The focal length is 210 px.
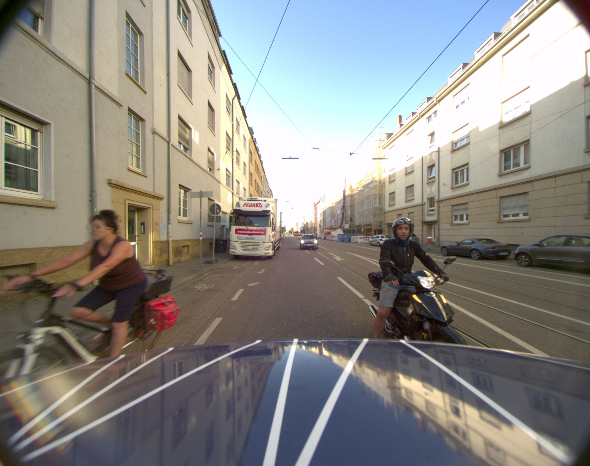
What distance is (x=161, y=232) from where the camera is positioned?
8683 millimetres

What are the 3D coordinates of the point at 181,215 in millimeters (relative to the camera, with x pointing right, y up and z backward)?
(-5953, 1010, -10791)

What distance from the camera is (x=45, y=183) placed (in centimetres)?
455

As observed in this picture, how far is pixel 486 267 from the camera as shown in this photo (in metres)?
10.2

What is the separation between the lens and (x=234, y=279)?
7644 mm

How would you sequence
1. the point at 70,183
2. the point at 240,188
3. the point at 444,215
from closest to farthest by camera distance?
the point at 70,183, the point at 444,215, the point at 240,188

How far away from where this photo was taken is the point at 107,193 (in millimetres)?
6065

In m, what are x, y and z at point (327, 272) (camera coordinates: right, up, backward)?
(1.32, -1.56, -8.75)

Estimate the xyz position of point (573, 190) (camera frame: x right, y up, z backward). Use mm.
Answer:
(14293, 2324, -10690)

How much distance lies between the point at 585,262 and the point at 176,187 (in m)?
16.7

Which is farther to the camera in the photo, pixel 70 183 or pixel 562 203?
pixel 562 203

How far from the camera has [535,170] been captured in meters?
12.3

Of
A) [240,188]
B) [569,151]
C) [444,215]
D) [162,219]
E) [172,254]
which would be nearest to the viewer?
[162,219]

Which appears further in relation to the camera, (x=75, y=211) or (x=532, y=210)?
(x=532, y=210)

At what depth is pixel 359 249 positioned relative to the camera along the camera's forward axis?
2111cm

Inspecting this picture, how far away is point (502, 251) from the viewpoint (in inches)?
444

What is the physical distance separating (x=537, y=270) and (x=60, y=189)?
17.0 meters

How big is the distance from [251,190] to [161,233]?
23.0 m

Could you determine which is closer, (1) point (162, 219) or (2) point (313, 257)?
(1) point (162, 219)

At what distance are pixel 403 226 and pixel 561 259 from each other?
18.3 meters

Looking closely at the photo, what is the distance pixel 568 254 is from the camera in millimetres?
8078

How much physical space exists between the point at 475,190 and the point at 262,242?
17067mm

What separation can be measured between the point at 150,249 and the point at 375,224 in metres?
32.5
